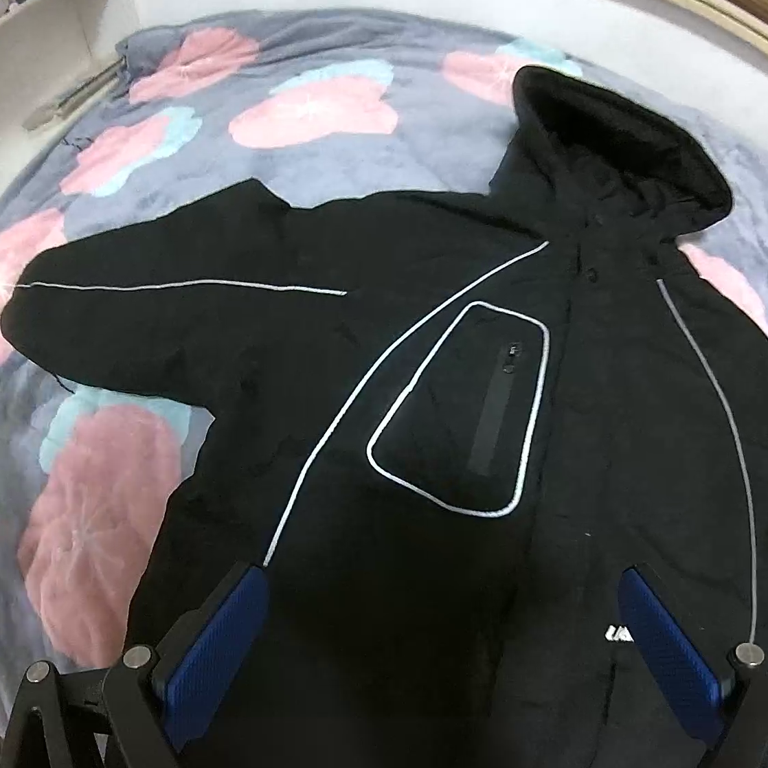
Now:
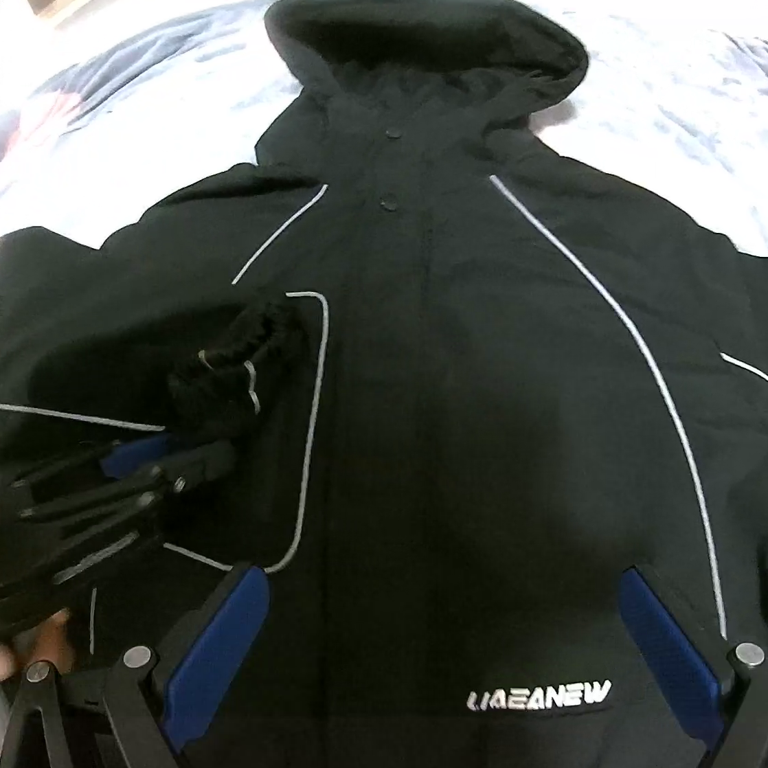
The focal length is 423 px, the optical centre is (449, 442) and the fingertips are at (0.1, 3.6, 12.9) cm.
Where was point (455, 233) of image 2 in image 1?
[632, 313]
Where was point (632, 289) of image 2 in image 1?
[729, 383]
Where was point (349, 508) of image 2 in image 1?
[555, 484]
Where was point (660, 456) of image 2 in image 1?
[733, 494]
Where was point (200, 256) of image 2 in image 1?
[440, 258]
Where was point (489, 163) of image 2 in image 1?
[655, 266]
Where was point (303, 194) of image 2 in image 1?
[527, 241]
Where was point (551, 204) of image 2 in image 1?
[690, 311]
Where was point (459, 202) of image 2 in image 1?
[636, 291]
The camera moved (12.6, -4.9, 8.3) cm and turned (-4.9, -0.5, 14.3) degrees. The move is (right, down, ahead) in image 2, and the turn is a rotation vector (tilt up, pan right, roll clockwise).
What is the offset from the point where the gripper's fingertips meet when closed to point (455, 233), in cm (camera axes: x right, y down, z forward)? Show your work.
Match in image 1: (632, 313)
Lens distortion: too large to triangulate
Depth by eye ~ 24.1 cm
Right of the camera ~ 0.4 cm
Down from the camera ~ -13.1 cm
Offset = (right, down, depth) - fingertips = (0.4, -13.1, 24.1) - (0.1, 3.6, 12.9) = (0.3, -16.7, 11.2) cm
Would closing now pinch that exact spot? no
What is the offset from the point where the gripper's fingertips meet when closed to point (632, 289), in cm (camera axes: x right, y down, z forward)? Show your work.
Match in image 1: (729, 383)
Lens distortion: too large to triangulate
Depth by eye ~ 23.4 cm
Right of the camera ~ 11.5 cm
Down from the camera ~ -9.6 cm
Offset = (right, down, depth) - fingertips = (11.5, -9.6, 23.4) - (0.1, 3.6, 12.9) = (11.4, -13.2, 10.5) cm
Would closing now pinch that exact spot? no
